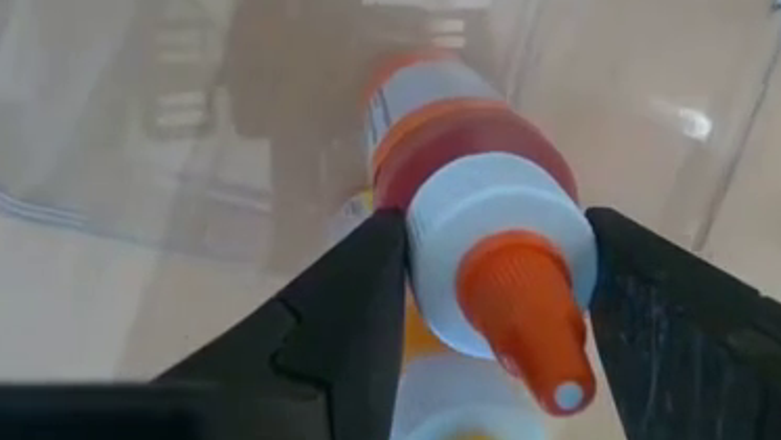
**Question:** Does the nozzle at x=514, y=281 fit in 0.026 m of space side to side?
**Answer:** yes

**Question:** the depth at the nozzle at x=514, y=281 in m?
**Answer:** 0.084 m

